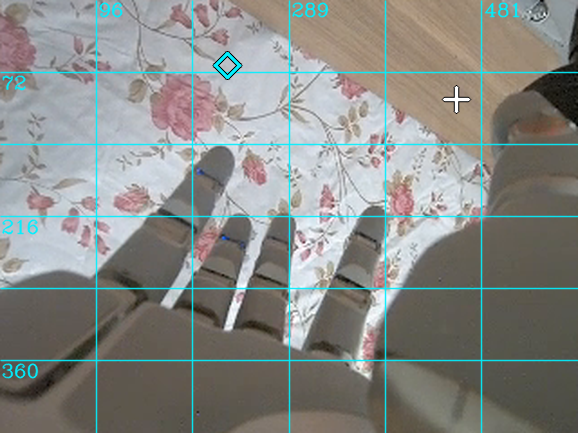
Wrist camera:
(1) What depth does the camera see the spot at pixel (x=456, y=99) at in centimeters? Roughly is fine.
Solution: ~59 cm
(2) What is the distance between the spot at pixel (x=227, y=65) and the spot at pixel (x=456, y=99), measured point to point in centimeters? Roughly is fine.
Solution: ~33 cm
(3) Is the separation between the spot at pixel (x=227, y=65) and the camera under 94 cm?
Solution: Yes
